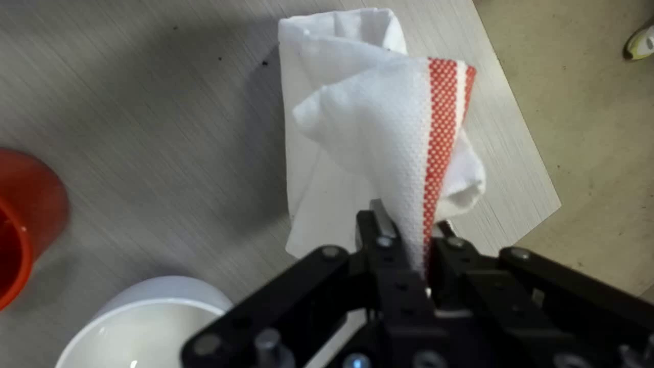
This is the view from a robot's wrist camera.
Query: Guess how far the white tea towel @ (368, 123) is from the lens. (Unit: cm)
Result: 13.3 centimetres.
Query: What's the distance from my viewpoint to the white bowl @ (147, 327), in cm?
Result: 30.2 centimetres.
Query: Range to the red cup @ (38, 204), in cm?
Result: 22.9 centimetres.
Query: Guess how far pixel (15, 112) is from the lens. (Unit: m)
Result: 0.250 metres.
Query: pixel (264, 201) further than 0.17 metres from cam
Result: Yes.
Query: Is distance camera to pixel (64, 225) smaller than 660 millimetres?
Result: Yes.
